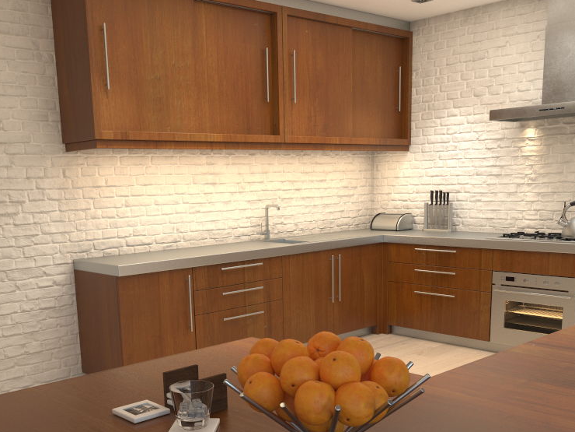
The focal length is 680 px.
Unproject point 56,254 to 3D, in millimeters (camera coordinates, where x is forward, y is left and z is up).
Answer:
(4634, 1602, -259)

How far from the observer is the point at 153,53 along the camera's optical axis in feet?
15.4

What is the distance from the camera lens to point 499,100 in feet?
19.8

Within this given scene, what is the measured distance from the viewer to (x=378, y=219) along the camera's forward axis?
6.72 m

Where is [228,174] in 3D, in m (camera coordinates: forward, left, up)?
(5.71, 0.49, 0.33)

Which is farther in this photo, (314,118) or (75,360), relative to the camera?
(314,118)

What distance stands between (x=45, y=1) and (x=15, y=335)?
2.20 m

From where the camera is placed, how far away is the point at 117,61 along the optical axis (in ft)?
14.8

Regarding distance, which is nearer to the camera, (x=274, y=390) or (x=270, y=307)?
(x=274, y=390)

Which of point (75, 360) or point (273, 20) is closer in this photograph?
point (75, 360)

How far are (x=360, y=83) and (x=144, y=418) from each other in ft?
17.0

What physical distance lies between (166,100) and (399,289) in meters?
2.68

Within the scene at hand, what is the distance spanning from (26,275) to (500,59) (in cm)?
420

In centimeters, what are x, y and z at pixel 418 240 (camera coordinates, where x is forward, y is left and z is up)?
(591, -112, -22)

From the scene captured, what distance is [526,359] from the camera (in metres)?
1.86

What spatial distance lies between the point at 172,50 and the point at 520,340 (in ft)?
11.0

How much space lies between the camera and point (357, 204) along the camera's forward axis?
687 cm

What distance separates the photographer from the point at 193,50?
4.93 metres

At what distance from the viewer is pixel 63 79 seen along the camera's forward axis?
15.1 feet

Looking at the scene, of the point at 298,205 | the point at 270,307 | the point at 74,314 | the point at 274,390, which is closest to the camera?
the point at 274,390

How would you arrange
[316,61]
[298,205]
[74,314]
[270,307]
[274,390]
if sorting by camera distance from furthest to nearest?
[298,205], [316,61], [270,307], [74,314], [274,390]

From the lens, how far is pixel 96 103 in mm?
4358

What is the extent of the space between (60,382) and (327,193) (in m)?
4.99
